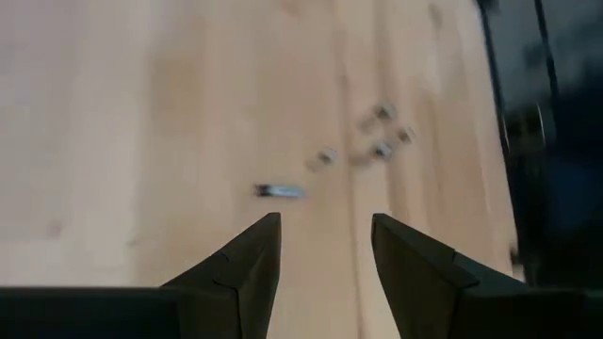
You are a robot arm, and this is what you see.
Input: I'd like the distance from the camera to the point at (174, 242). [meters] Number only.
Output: 0.241
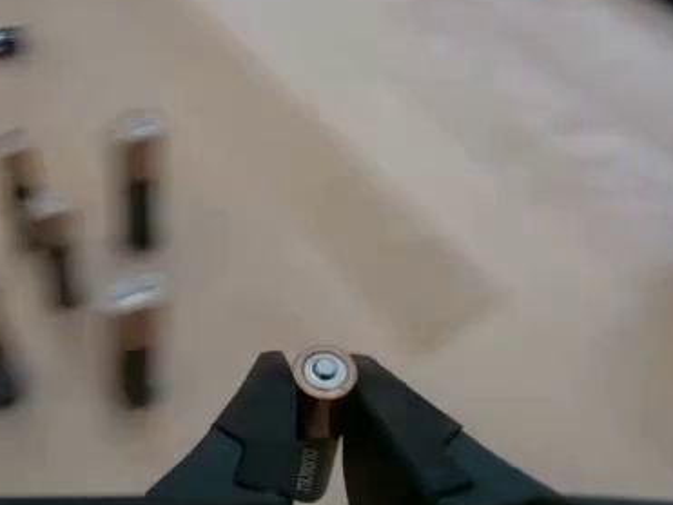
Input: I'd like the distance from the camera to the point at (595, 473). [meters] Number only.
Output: 0.180
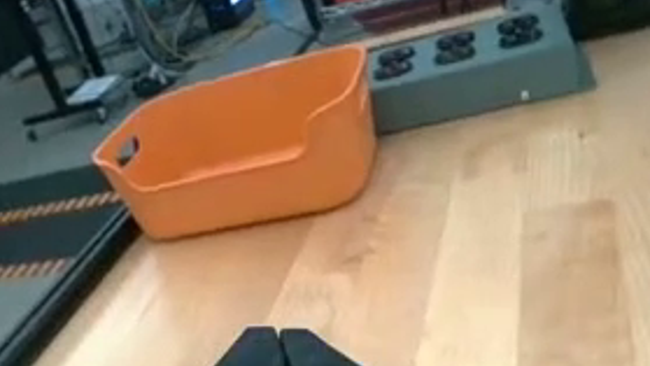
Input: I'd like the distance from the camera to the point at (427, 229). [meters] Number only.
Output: 0.480
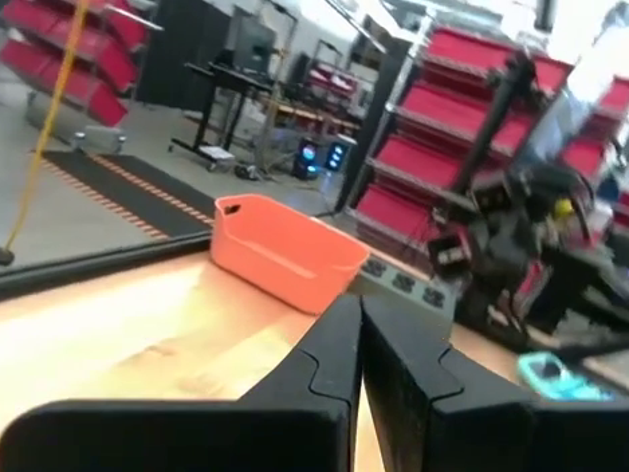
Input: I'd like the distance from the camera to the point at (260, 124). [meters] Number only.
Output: 4.798
